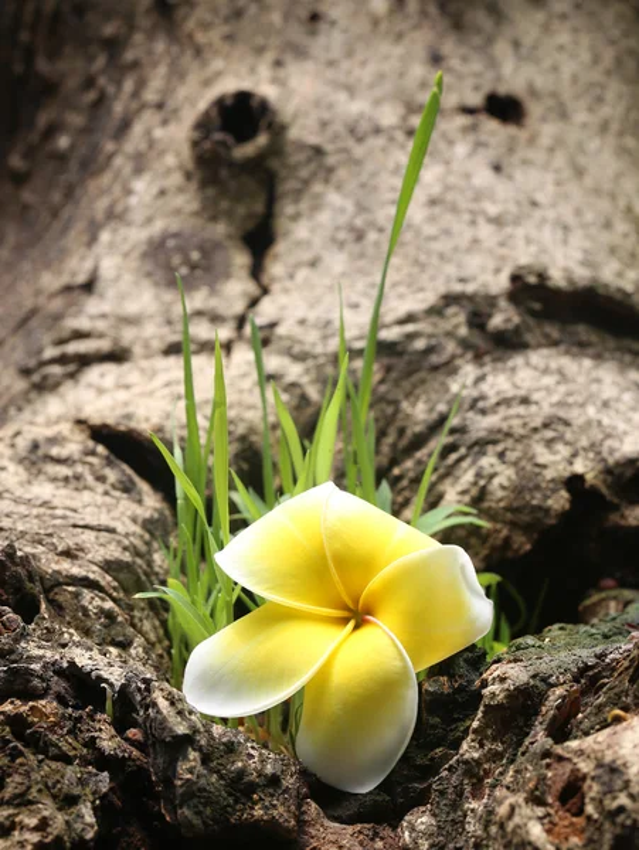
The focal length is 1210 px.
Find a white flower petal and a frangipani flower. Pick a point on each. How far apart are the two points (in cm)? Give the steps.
White flower petal: at (259, 660), depth ~ 26.8 cm
Frangipani flower: at (337, 631), depth ~ 27.6 cm
Gap across the image ~ 1.8 cm
Depth gap = 27.6 - 26.8 = 0.8 cm
Distance = sqrt(gap across the image**2 + depth gap**2) = sqrt(1.8**2 + 0.8**2) = 2.0 cm
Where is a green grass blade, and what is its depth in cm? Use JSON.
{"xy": [396, 231], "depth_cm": 31.7}
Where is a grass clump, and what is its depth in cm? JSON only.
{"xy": [285, 476], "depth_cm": 33.3}
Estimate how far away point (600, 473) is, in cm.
37.2
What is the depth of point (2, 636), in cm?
27.4
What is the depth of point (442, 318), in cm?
42.8
